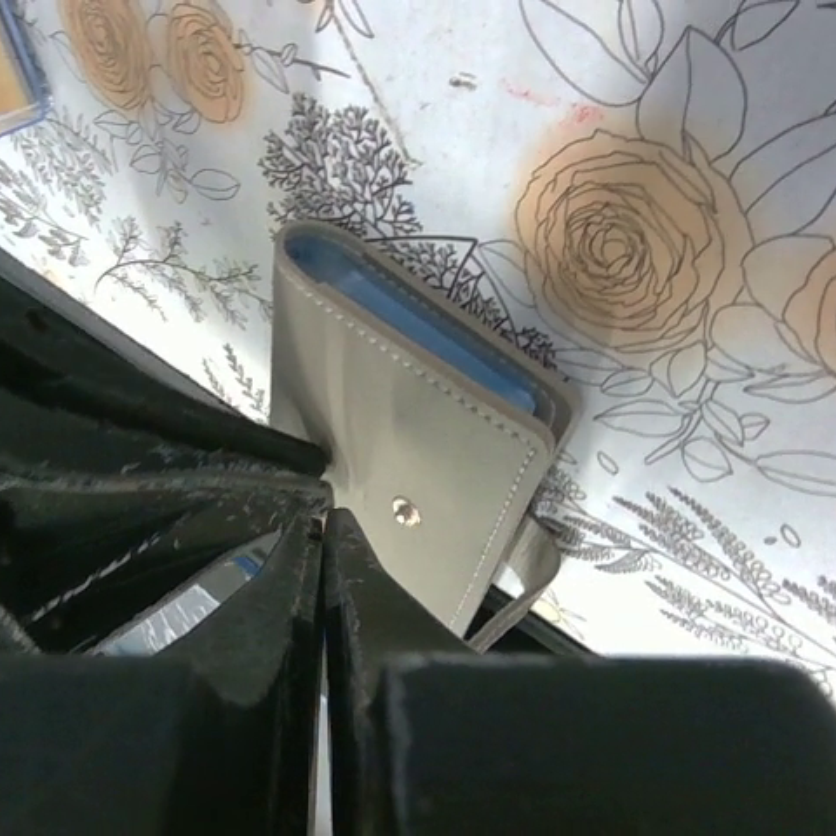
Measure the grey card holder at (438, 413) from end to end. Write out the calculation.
True span ≈ 9.3 cm
Edges: (276, 277), (556, 558)
Apparent span = √((556 - 276)² + (558 - 277)²) = 397 px
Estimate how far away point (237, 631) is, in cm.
8.3
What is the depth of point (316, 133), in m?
0.161
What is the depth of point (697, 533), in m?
0.146
